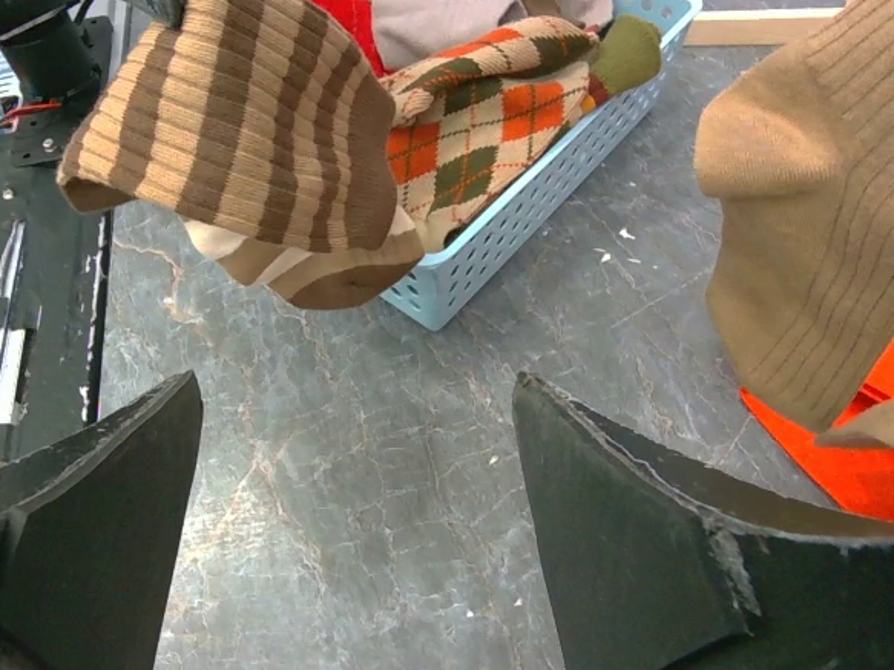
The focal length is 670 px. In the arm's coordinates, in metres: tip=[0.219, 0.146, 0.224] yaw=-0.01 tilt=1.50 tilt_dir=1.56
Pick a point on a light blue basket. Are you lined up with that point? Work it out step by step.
Light blue basket: at (450, 275)
Spot straight below the gripper: (391, 596)
Offset right in the image ~ 0.039 m
Offset up in the image ~ 0.148 m
Image right, in the arm's axes = (cos(yaw), sin(yaw)) = (cos(-0.01), sin(-0.01)) = (1.000, -0.010)
Image up, in the arm's axes = (-sin(yaw), cos(yaw)) = (0.010, 1.000)
Move = offset right * image right + offset up * image up = 0.039 * (1.000, -0.010) + 0.148 * (0.010, 1.000) = (0.040, 0.148) m
Target = tip + move = (0.219, 0.146) + (0.040, 0.148) = (0.259, 0.294) m
Length of the move = sqrt(0.040**2 + 0.148**2) = 0.153 m
Lined up (within 0.02 m)? 0.153 >= 0.02, so no
